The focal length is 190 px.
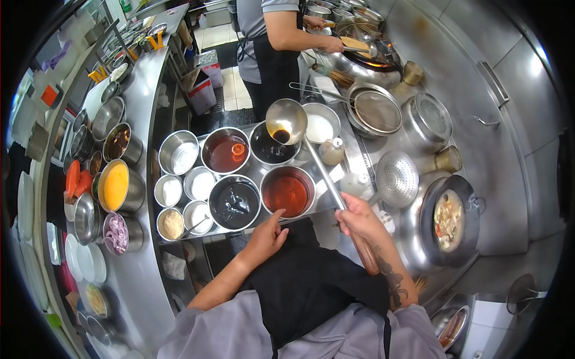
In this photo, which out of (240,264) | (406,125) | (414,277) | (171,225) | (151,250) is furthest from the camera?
(406,125)

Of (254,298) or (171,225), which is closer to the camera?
(254,298)

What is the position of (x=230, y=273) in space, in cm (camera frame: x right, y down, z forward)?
(-13.3, 22.4, 36.9)

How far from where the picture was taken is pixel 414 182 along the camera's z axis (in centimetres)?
73.6

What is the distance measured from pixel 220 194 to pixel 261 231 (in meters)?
0.26

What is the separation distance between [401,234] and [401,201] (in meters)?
0.17

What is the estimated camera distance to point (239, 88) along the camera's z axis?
1.67 metres

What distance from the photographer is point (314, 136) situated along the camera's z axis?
681mm

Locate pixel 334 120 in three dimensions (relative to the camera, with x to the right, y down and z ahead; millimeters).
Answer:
(178, -215, 687)

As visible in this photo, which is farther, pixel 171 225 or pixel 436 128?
pixel 436 128

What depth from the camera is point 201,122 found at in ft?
5.25

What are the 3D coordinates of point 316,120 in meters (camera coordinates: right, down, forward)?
(0.108, -0.209, 0.680)

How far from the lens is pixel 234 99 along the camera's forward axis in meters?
1.64

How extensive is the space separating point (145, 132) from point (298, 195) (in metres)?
0.72

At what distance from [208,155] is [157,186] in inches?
9.41

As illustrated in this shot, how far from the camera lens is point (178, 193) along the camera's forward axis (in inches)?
24.84

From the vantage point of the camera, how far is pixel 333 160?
0.56 m

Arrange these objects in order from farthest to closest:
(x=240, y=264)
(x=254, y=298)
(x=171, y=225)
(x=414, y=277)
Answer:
(x=414, y=277)
(x=171, y=225)
(x=240, y=264)
(x=254, y=298)

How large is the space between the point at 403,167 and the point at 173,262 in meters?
1.26

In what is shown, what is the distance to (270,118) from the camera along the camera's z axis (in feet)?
1.85

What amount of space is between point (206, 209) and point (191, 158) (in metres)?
0.22

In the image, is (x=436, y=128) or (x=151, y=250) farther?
(x=436, y=128)

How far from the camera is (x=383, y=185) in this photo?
0.76m
